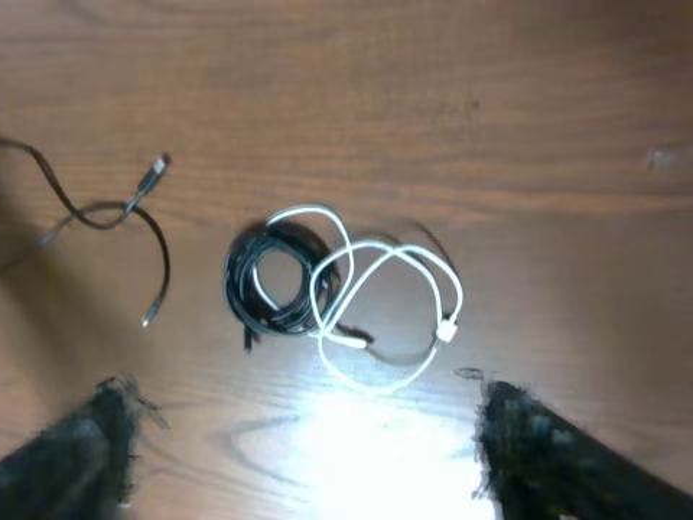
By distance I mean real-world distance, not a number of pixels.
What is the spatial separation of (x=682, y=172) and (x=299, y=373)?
349mm

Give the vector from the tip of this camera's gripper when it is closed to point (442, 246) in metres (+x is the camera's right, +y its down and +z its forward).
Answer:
(0.092, -0.046, 0.320)

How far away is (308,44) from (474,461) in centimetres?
40.0

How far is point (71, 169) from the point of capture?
48.7 centimetres

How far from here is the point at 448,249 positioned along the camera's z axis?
413 millimetres

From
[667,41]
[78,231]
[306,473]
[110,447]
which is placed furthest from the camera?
[78,231]

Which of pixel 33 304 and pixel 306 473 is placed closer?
pixel 306 473

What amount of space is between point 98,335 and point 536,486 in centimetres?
51.3

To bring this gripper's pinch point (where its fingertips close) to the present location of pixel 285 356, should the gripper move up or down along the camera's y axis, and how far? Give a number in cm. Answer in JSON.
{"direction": "down", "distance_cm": 5.8}

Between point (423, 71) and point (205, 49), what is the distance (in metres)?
0.213

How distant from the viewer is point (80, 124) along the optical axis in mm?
482

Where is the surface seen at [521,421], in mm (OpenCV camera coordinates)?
(30, 28, 85)

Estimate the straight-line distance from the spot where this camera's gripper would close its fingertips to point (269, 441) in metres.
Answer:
0.395

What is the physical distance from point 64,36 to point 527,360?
569 millimetres

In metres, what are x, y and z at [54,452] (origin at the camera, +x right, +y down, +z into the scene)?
(-0.042, 0.028, 0.063)

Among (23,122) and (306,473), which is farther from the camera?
(23,122)

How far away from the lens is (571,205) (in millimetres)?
392

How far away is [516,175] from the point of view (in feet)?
1.309

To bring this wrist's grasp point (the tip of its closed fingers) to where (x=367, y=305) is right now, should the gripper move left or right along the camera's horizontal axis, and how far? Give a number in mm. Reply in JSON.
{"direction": "right", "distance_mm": 28}

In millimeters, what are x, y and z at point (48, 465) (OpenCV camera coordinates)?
(-42, 29, 62)

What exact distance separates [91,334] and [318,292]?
0.270 meters

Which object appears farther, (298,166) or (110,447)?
(298,166)

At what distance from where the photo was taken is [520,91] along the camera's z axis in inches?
15.56

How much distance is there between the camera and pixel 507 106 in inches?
15.64

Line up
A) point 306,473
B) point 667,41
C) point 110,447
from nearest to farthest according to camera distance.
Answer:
1. point 110,447
2. point 667,41
3. point 306,473

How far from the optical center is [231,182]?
450 mm

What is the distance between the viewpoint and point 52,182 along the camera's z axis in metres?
0.493
